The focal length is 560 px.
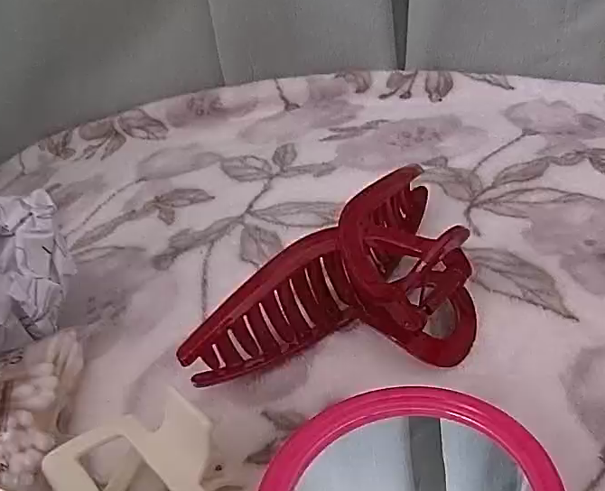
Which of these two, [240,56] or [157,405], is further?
[240,56]

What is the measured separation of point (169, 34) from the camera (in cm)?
34.6

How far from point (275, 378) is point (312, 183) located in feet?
0.38

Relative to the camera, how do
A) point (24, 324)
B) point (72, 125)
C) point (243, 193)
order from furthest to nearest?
point (72, 125)
point (243, 193)
point (24, 324)

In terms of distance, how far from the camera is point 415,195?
0.23m

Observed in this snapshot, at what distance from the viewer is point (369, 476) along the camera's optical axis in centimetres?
11.7

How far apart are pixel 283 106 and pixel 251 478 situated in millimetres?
250

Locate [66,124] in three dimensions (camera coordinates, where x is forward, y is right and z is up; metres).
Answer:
(0.401, -0.183, 0.103)

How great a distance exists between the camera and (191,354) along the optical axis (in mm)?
166

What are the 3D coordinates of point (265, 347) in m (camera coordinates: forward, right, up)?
(0.176, -0.012, -0.032)

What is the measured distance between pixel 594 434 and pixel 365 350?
7.8 centimetres

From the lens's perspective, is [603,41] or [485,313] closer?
[485,313]

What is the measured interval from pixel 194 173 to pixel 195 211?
41 millimetres

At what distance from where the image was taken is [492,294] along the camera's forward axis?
7.33 inches

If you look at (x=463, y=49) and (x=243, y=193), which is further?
(x=463, y=49)

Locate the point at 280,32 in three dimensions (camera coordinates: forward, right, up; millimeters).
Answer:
(324, -18, 131)

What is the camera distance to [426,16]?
30.4 centimetres

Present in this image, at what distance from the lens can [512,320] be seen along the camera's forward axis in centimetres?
17.5

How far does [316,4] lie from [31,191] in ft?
0.74

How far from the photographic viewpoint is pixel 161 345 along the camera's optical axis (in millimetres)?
205

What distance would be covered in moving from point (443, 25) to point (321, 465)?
0.27 meters

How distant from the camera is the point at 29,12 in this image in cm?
32.5

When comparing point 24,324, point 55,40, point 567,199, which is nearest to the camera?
point 24,324
